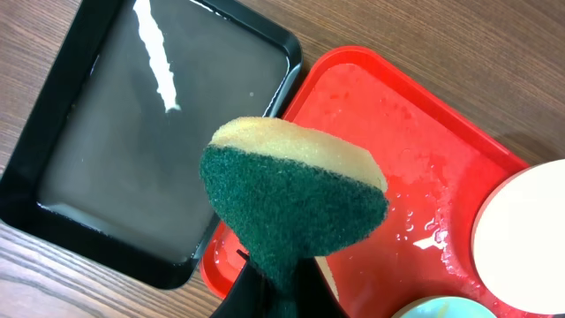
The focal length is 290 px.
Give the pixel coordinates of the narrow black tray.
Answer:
(106, 150)

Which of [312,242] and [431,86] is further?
[431,86]

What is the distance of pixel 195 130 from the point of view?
0.29m

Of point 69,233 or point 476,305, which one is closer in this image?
point 69,233

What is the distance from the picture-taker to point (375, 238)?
0.33 meters

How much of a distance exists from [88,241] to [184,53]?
21.1 centimetres

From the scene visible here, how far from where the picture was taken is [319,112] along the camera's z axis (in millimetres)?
304

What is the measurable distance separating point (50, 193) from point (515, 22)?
0.53 meters

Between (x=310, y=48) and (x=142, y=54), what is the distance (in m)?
0.17

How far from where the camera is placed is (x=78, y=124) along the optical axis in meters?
0.28

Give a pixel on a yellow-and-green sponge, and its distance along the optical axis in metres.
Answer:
(291, 199), 0.075 metres

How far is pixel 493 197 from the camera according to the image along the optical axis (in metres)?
0.32

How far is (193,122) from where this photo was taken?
0.29m

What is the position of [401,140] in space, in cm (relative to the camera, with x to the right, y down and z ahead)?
(13.0, -2.2, 31.4)

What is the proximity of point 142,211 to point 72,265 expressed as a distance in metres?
0.10

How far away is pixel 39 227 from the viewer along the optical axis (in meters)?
0.27

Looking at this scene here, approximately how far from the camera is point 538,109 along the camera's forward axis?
12.93 inches

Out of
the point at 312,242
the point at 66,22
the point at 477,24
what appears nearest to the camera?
the point at 312,242

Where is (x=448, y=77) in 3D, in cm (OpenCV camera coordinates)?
(18.4, -9.1, 31.5)
